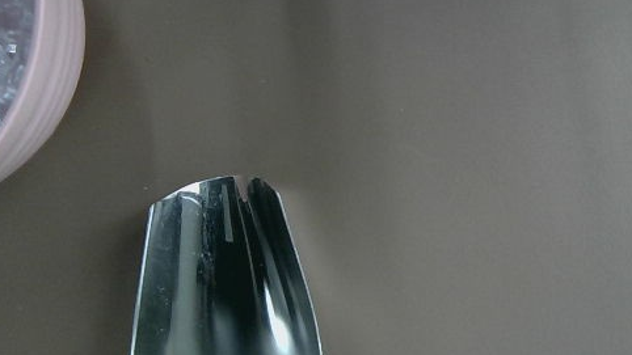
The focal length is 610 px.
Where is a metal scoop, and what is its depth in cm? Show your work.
Position in the image: (226, 345)
Edge pixels: (133, 336), (317, 336)
Size in pixels = 317 - 133 = 184 px
Actual size ~ 9.4 cm
Depth = focal length * actual size / size in pixels = 610 * 9.4 / 184 = 31.2 cm
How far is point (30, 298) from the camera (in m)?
0.343
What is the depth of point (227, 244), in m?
0.319
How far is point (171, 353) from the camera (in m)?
0.308
